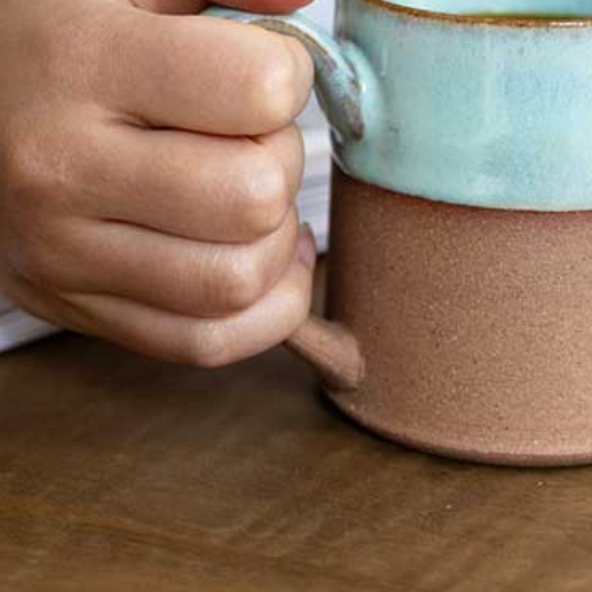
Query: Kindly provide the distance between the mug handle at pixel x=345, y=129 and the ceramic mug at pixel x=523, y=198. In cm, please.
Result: 4.3 centimetres
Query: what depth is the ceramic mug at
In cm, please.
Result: 47.6 centimetres
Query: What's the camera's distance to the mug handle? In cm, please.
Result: 49.4 centimetres
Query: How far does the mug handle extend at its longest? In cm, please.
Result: 7.8 centimetres
